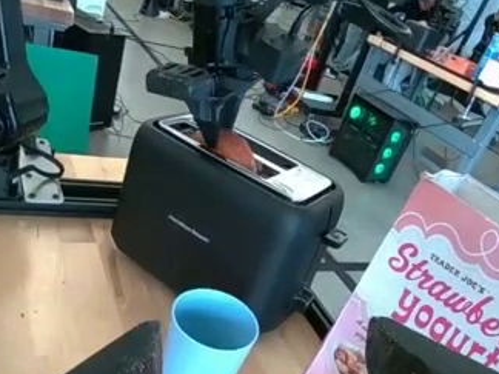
How far must the jaws travel forward to reach the level of the small blue cup? Tell me briefly.
About 32.5 centimetres, forward only.
Which side of the fingers is the small blue cup on, and how far over? Tell me briefly.
0.7 centimetres to the left to line up with the small blue cup.
